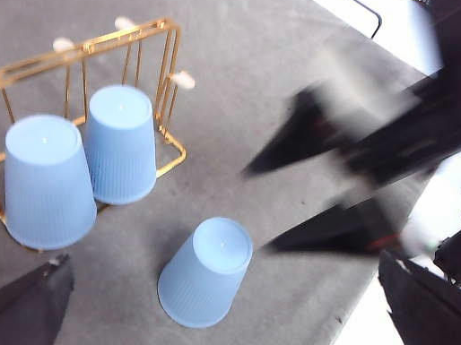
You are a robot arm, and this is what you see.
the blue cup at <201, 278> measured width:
2.7 in.
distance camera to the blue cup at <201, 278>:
14.3 in.
